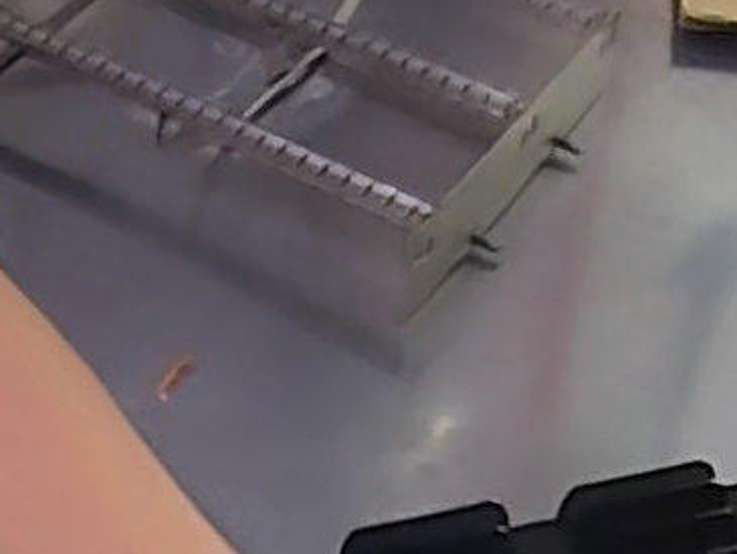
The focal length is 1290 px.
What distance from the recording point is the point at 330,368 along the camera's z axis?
685 millimetres

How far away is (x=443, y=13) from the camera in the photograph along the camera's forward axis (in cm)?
76.4

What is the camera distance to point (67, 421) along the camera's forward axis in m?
0.400

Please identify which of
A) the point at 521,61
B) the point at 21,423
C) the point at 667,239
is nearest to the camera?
the point at 21,423

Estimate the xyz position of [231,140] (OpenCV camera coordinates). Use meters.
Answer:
(-0.065, -0.065, 0.621)

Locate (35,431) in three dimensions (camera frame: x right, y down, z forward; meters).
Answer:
(-0.098, 0.045, 0.393)

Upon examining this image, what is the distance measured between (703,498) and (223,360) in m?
0.333

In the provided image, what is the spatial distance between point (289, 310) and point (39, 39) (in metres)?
0.187

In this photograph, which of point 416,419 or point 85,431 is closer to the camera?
point 85,431

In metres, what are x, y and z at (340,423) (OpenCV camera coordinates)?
(-0.014, 0.077, 0.689)

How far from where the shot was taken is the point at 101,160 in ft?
2.471

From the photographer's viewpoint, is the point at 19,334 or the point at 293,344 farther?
the point at 293,344

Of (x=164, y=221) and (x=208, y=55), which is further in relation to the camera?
(x=208, y=55)

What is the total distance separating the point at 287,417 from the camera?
27.58 inches

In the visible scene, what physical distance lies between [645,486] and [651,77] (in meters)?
0.368

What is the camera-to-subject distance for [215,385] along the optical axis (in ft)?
2.347

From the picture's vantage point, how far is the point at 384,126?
0.831 metres

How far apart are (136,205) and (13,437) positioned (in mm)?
350

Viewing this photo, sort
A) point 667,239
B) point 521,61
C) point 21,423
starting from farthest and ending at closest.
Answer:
point 521,61
point 667,239
point 21,423

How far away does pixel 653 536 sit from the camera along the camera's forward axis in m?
0.443

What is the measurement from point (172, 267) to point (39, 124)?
12.9 cm

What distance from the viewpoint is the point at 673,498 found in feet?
1.453

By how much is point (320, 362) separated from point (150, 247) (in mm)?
115
